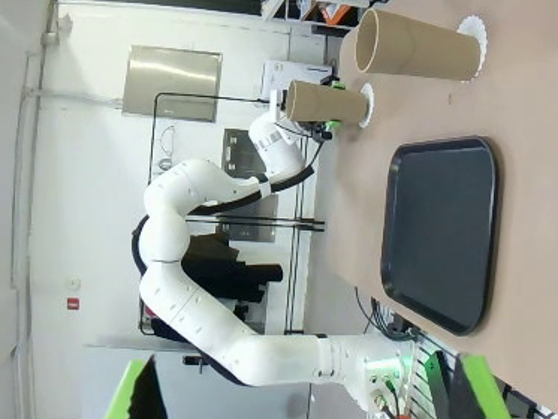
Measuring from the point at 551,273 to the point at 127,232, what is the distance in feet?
14.508

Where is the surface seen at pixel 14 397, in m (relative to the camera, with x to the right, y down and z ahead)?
(-2.410, 1.705, 4.253)

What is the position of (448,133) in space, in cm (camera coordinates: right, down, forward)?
(25.3, -11.3, 76.9)

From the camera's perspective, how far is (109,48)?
14.774ft

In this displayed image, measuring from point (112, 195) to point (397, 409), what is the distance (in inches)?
155.34

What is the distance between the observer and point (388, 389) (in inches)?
44.55

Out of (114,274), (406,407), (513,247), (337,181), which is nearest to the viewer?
(513,247)

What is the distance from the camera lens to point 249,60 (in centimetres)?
465.7

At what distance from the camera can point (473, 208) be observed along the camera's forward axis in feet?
2.238

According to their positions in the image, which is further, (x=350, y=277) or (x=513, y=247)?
(x=350, y=277)

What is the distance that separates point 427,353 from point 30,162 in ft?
14.125

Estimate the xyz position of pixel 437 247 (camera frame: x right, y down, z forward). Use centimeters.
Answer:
(23.8, 5.7, 77.7)

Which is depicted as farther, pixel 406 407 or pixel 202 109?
pixel 202 109

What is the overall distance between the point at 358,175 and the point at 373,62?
1.719 feet

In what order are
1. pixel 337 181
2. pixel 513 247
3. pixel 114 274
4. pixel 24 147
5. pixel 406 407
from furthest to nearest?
pixel 114 274 → pixel 24 147 → pixel 337 181 → pixel 406 407 → pixel 513 247

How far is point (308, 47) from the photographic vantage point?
4.723m

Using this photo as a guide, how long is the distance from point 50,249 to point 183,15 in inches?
95.88

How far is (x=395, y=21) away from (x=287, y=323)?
174.08 inches

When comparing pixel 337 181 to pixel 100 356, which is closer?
pixel 337 181

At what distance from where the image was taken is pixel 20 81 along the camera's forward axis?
13.240 ft

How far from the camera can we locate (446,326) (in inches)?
28.08

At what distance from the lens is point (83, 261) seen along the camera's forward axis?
460.5cm

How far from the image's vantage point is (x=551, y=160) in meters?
0.533
